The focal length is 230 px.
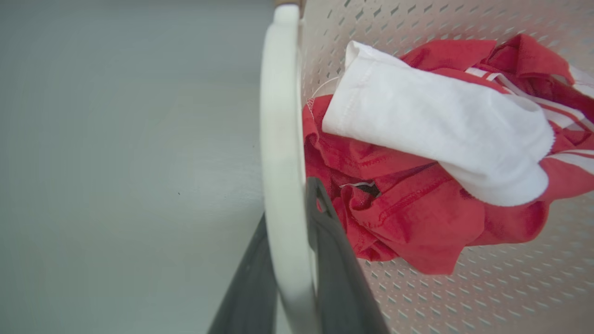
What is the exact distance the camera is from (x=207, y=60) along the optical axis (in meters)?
0.220

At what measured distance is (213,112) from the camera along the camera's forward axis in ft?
0.732

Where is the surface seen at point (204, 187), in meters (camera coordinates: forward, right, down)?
(0.224, -0.091, 0.010)

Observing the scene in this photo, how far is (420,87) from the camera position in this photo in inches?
5.04

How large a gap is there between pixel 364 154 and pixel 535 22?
174 mm

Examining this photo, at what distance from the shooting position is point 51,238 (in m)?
0.204

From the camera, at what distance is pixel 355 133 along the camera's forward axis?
14.6 centimetres

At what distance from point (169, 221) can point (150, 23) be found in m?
0.193

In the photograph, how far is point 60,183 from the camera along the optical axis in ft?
0.673

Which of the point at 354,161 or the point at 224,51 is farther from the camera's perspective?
the point at 224,51

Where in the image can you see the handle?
(283,139)

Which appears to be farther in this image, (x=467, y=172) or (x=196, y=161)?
(x=196, y=161)

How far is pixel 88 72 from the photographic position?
0.675 ft

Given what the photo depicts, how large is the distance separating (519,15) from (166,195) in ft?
1.107

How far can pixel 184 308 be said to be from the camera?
0.219 metres

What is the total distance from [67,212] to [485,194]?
33.7 centimetres

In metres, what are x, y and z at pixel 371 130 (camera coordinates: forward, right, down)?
(0.139, 0.046, -0.029)
